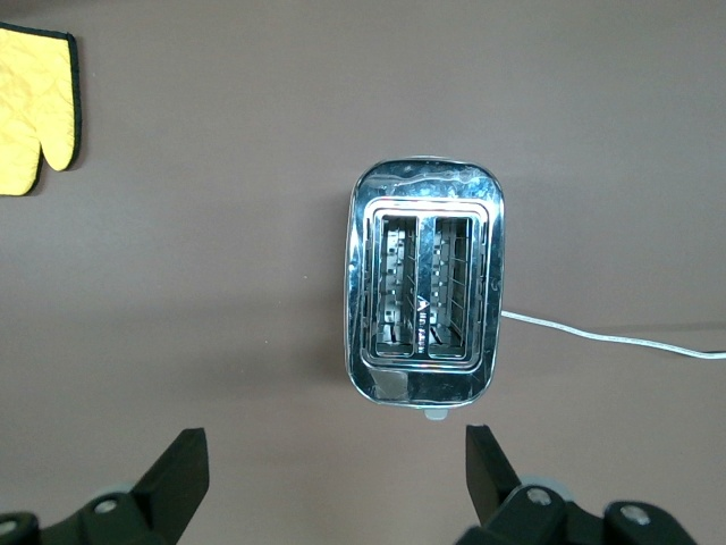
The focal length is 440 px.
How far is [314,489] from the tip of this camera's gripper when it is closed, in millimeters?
550

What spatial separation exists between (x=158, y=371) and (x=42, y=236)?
256 mm

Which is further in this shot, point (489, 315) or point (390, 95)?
point (390, 95)

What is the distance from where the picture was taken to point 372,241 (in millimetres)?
429

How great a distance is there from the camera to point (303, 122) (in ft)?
1.975

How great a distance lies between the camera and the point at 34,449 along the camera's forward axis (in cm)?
65.2

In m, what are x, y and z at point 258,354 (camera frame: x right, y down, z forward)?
(-0.155, 0.116, 0.631)

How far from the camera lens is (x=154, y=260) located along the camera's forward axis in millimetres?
626

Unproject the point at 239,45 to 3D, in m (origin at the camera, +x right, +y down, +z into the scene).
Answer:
(-0.172, -0.313, 0.597)

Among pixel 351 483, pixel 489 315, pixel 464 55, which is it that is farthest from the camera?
pixel 351 483

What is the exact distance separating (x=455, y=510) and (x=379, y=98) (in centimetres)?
59.7

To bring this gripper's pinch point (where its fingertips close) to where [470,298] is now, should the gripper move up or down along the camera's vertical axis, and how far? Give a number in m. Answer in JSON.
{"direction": "up", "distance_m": 0.036}

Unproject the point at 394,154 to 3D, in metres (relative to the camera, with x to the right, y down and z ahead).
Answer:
(0.039, -0.163, 0.600)

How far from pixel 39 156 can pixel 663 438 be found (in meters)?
0.969

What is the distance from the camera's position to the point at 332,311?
2.040 feet

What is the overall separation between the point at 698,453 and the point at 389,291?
0.504 m

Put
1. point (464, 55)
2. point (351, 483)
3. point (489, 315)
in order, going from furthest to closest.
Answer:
point (351, 483)
point (464, 55)
point (489, 315)

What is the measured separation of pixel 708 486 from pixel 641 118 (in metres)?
0.524

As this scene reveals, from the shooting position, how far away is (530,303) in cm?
60.8

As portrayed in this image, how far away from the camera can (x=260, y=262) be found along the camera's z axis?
0.620 metres

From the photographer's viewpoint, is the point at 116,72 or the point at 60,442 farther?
the point at 60,442

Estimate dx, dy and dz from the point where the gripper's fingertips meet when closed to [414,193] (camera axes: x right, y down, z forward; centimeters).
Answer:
(5.8, -13.7, 25.7)

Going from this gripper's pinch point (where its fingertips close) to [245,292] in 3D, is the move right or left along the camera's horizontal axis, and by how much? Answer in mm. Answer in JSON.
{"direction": "left", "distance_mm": 160}

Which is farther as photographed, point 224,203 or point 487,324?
point 224,203

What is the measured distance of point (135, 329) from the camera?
63.4 cm

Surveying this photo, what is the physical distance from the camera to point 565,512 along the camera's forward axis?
0.100 metres

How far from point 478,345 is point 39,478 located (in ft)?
2.248
